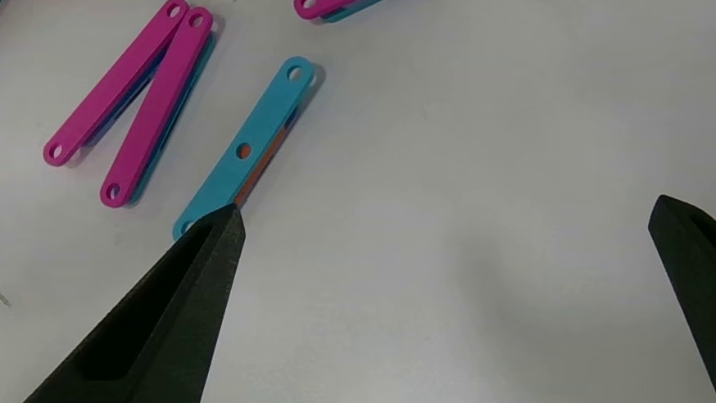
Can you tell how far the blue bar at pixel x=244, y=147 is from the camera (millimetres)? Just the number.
296
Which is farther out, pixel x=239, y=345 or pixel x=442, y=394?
pixel x=239, y=345
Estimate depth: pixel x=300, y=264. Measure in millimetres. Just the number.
272
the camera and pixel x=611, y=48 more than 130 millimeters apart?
Yes.
